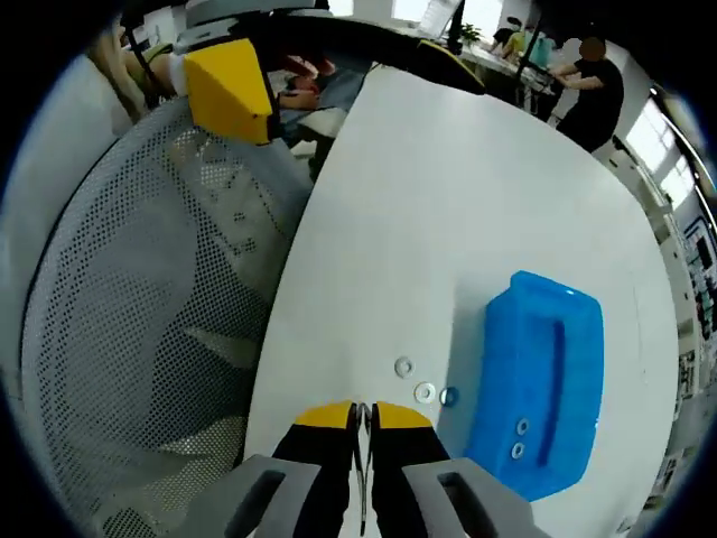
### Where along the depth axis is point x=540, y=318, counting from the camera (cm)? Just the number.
18

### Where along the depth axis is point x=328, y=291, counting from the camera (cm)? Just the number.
18

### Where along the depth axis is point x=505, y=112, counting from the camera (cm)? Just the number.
37

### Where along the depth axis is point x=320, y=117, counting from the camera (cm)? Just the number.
61

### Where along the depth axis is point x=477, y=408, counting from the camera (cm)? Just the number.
15

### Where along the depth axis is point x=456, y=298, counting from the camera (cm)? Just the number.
19

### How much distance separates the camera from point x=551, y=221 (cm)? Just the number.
23

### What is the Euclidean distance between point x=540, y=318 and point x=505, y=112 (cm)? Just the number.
52

